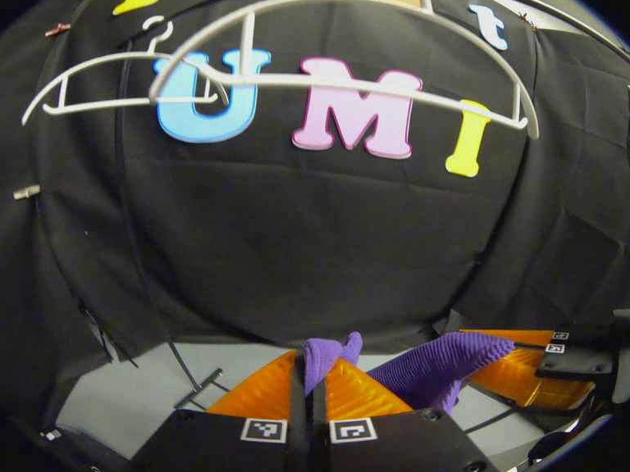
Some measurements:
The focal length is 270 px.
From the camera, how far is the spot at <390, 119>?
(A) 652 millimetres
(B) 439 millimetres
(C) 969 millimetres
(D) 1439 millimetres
(A)
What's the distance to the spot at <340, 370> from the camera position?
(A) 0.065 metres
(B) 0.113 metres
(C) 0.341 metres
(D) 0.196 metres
(B)
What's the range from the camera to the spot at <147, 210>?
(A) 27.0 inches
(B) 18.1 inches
(A)
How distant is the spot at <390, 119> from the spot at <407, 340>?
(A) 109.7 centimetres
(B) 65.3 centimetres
(A)
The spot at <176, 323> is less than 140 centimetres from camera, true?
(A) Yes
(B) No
(A)
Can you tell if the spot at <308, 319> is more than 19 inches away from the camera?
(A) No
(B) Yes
(B)
